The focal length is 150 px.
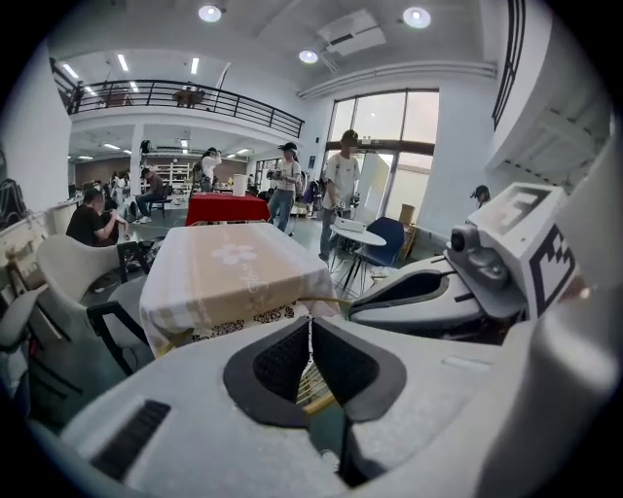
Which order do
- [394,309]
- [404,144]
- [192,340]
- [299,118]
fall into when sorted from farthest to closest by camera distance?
[299,118], [404,144], [192,340], [394,309]

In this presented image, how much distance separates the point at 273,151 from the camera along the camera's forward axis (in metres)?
4.711

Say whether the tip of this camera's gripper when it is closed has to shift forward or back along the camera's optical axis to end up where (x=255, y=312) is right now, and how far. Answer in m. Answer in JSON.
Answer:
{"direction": "forward", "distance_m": 0.331}

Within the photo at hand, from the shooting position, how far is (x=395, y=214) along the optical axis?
3.444 metres

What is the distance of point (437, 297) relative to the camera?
8.5cm

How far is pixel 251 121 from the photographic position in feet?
11.041

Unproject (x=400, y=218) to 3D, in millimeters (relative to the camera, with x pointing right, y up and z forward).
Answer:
(1958, 570, 2940)

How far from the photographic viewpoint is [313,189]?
4481 mm

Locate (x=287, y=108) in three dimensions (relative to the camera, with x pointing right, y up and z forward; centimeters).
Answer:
(-83.1, 468.4, 396.2)

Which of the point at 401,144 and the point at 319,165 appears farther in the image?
the point at 319,165

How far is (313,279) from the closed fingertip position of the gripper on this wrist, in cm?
44.7

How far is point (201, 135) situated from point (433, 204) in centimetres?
619.7

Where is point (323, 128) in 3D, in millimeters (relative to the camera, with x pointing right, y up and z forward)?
(395, 3857, 4170)

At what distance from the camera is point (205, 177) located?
233.2 centimetres

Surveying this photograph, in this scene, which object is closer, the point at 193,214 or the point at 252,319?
the point at 252,319

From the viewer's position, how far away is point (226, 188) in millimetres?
2593

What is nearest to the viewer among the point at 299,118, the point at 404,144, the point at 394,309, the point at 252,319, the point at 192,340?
the point at 394,309

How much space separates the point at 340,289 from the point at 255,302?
4.256 feet

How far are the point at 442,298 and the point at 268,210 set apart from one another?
1549mm

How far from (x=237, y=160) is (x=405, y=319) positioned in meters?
6.051

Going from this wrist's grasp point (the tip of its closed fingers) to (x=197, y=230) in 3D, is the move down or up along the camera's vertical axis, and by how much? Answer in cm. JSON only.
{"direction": "up", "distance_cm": 13.0}

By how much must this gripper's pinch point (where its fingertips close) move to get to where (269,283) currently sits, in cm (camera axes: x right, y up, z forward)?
(-13.7, -6.6, 31.8)

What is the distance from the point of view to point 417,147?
107.74 inches

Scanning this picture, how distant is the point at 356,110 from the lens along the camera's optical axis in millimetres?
3595

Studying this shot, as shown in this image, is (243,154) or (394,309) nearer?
(394,309)

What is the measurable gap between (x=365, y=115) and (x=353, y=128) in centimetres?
56.1

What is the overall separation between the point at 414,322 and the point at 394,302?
0.086ft
